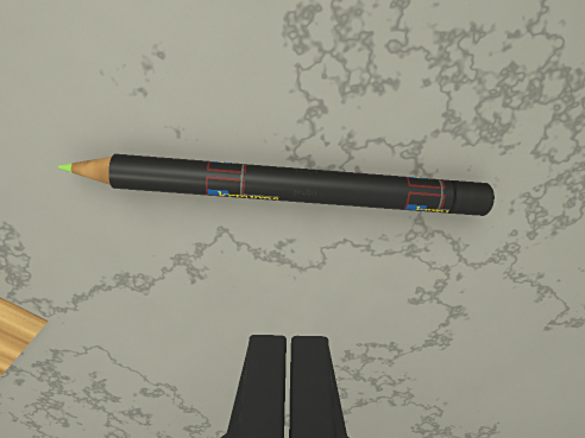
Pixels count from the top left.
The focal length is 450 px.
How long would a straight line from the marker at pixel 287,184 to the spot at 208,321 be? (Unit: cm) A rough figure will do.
8 cm

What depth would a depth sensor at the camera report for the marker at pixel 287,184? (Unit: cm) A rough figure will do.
14 cm

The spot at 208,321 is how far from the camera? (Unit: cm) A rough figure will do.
19 cm

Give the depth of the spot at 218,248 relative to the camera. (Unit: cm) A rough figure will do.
17 cm

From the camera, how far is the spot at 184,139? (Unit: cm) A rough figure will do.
15 cm

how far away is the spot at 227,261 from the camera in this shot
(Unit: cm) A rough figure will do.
17 cm

